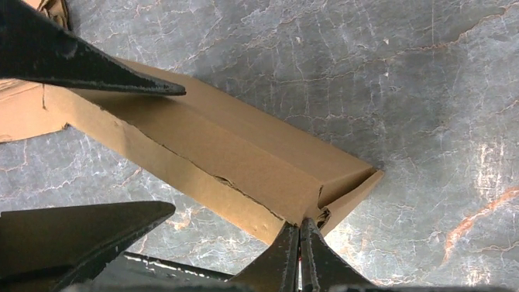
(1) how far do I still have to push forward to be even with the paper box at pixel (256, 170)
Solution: Roughly 25 mm.
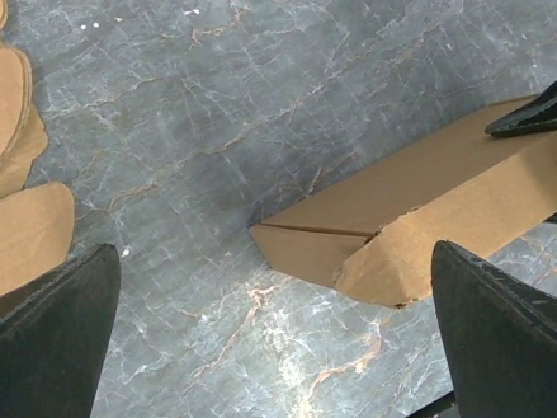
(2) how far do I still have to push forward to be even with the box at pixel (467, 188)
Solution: Roughly 63 mm.
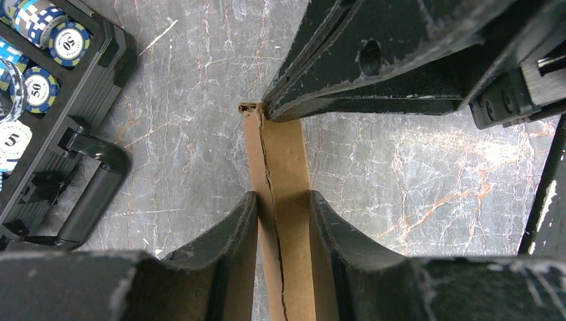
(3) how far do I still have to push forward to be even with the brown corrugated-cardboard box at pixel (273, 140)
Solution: Roughly 20 mm.
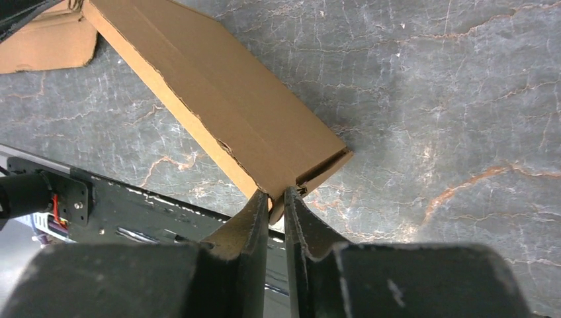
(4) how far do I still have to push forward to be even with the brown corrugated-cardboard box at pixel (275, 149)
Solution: Roughly 30 mm.
